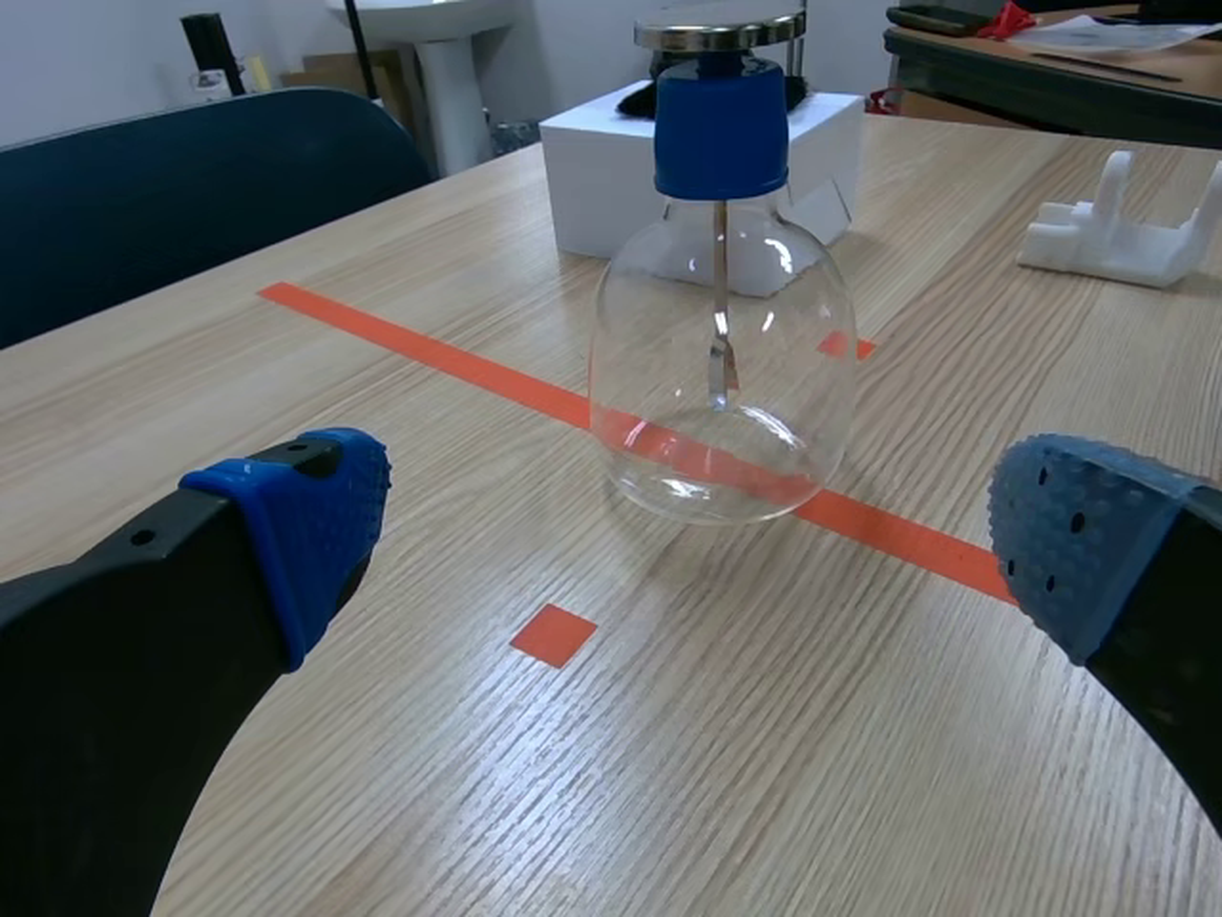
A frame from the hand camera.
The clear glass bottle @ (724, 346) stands 10.5 centimeters high.
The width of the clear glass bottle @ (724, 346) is 8.4 centimeters.
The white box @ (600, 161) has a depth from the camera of 42.8 centimeters.
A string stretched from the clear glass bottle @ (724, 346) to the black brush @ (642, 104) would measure 28.6 centimeters.
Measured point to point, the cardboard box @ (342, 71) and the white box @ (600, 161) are 231.6 centimeters apart.
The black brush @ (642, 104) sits 43.9 centimeters from the camera.
